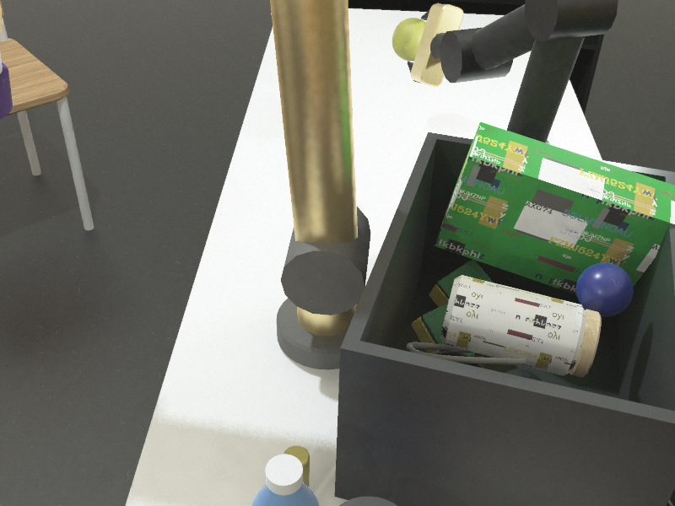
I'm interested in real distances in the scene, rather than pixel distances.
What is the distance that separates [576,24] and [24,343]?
157.0 centimetres

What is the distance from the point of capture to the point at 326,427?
34.77 inches

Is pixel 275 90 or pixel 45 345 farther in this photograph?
pixel 45 345

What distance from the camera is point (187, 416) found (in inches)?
35.10

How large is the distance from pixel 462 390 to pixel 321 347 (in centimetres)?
29.9

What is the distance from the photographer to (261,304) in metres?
1.044

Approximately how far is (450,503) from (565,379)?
26.4 cm

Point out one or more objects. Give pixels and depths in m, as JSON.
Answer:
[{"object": "ball", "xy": [604, 289], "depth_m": 0.788}, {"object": "jar", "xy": [521, 326], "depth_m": 0.771}]

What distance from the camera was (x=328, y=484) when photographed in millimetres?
824

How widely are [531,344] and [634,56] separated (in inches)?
117.97

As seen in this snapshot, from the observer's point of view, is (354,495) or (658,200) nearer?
(354,495)

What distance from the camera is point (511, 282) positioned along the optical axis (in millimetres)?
1065

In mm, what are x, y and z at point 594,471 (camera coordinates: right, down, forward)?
(225, 191, 678)

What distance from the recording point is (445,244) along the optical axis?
0.964 meters

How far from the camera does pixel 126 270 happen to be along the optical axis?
2.167 metres

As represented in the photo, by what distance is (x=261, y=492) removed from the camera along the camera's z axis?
641mm

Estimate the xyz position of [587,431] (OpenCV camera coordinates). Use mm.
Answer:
(210, 150, 652)

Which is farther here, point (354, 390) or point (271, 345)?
point (271, 345)
